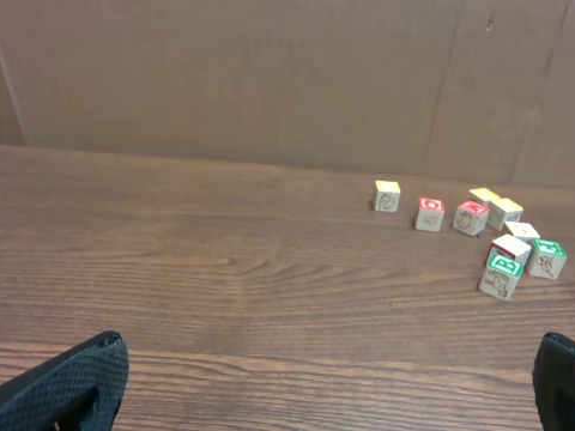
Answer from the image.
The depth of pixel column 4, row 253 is 0.401 metres.
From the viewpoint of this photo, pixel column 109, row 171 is 0.572 metres away.
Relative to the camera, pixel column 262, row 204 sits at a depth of 0.506 metres.
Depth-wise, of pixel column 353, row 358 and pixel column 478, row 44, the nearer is pixel column 353, row 358.
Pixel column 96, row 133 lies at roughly 0.627 metres from the camera.
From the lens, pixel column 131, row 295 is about 0.353 metres away.
